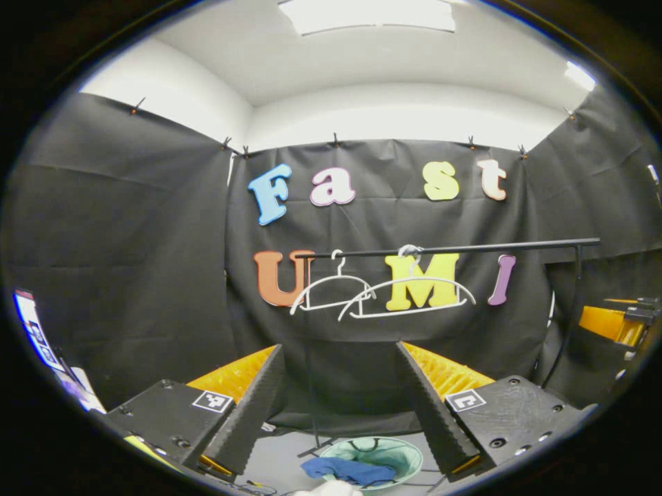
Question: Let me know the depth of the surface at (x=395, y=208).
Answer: About 93.5 cm.

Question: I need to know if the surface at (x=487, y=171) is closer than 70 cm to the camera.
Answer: No.

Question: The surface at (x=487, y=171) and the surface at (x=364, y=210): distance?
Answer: About 69.6 cm.

